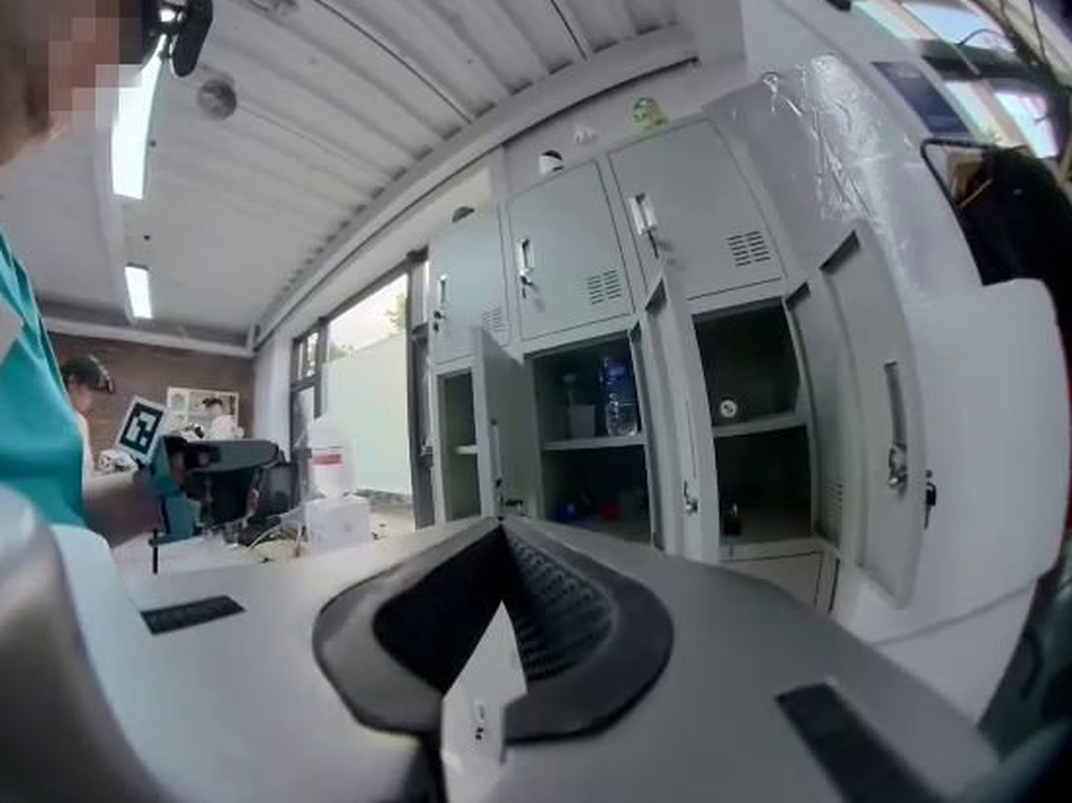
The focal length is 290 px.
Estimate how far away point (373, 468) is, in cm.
232.5
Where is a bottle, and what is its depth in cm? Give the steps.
Location: (618, 377)
Opposite edges: (615, 356), (622, 436)
Apparent size = √((622 - 615)² + (436 - 356)²) = 80 px
Physical size ≈ 17.7 cm
Depth = focal length × physical size / apparent size = 290 × 17.7 / 80 = 64.2 cm
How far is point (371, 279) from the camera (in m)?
2.533
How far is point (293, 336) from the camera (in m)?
3.607
